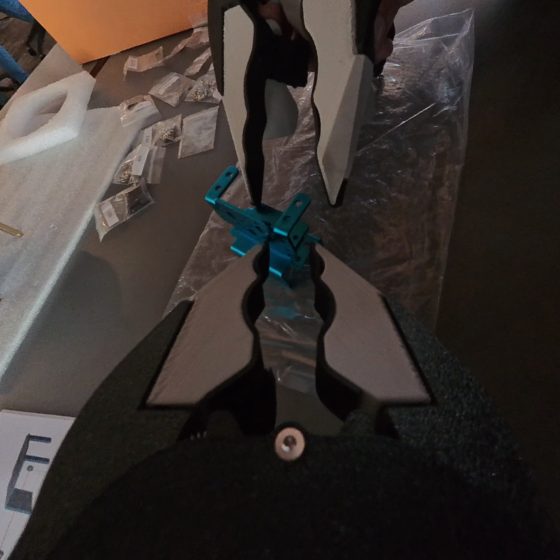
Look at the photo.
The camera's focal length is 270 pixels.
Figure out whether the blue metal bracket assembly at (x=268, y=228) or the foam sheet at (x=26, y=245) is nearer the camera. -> The blue metal bracket assembly.
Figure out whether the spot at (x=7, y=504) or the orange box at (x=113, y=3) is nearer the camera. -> The spot at (x=7, y=504).
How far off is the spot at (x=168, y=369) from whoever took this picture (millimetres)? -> 72 mm.
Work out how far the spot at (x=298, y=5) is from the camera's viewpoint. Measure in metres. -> 0.139 m.
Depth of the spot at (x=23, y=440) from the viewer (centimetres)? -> 20.0 cm.
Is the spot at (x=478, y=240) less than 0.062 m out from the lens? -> No.
